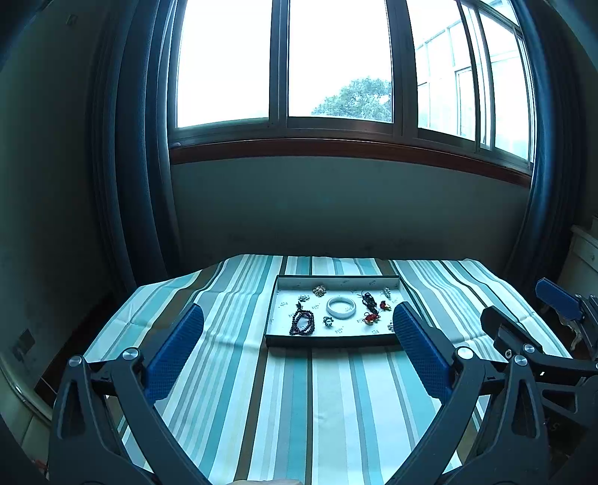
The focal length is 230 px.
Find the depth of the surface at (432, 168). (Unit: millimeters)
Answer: 842 mm
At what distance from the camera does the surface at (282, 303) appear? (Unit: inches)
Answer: 20.8 in
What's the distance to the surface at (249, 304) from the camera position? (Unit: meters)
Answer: 0.522 m
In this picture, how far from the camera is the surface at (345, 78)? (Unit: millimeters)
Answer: 847 mm
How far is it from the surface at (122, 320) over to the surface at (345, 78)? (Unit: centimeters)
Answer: 122.7 cm
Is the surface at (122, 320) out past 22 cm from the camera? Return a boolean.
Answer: True
